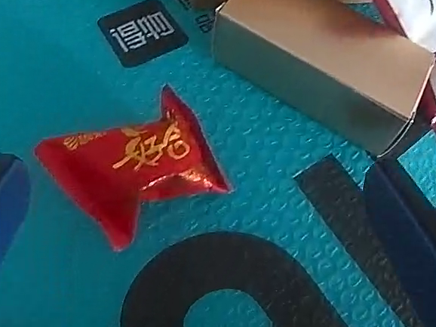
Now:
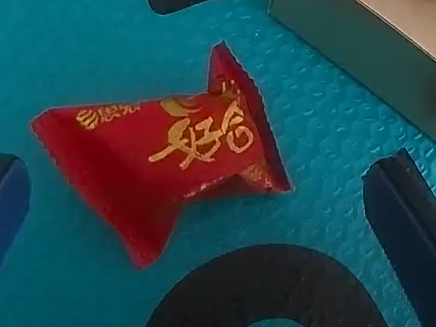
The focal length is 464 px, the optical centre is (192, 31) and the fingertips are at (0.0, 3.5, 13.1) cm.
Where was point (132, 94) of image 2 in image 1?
[104, 125]
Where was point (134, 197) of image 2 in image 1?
[109, 198]
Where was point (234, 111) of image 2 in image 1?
[173, 130]
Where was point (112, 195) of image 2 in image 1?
[93, 197]
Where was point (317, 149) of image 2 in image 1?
[255, 159]
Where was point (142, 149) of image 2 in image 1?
[110, 161]
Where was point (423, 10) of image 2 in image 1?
[334, 42]
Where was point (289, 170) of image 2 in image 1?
[228, 174]
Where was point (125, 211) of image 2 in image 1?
[103, 208]
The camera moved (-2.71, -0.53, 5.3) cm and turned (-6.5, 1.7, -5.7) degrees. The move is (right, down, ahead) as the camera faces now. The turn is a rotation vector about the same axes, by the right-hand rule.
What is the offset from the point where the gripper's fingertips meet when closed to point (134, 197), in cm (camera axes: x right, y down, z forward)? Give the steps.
In image 1: (109, 198)
Lens distortion: noticeable, but triangulation still works here
Without the rotation = (109, 198) rotated by (6.5, -1.7, 5.7) degrees = (84, 132)
Disparity in y = 132 - 197 = -65 px
Pixels from centre = 132 - 31 = 101 px
Depth = (focal length · move down - pixels from centre · move ahead) / disparity = (464 · (-0.53) - 101 · 5.3) / (-65) = (-245.92 - 535.3) / (-65) = -781.22 / (-65) = 12.0 cm
Right of the camera ≈ -1.6 cm
Down from the camera ≈ 4.5 cm
From the fingertips = (right, down, depth) - fingertips = (-1.6, 4.5, 12.0) - (0.0, 3.5, 13.1) = (-1.6, 1.0, -1.1) cm
Is that point where the fingertips would close? yes
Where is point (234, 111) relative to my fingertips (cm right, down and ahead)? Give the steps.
In image 1: (173, 130)
Lens distortion: small
Without the rotation = (173, 130) rotated by (6.5, -1.7, 5.7) degrees = (153, 73)
Disparity in x = 153 - 234 = -81 px
Pixels from centre = 153 - 192 = -39 px
Depth = (focal length · move right - pixels from centre · move ahead) / disparity = (464 · (-2.71) - (-39) · 5.3) / (-81) = (-1257.44 - (-206.7)) / (-81) = -1050.74 / (-81) = 13.0 cm
Right of the camera = (x - centre x) · depth / focal length = (234 - 192) · 13.0 / 464 = 1.2 cm
Down from the camera = (y - centre y) · depth / focal length = (111 - 31) · 13.0 / 464 = 2.2 cm
From the fingertips = (right, down, depth) - fingertips = (1.2, 2.2, 13.0) - (0.0, 3.5, 13.1) = (1.2, -1.3, -0.1) cm
Is that point where the fingertips would close? maybe
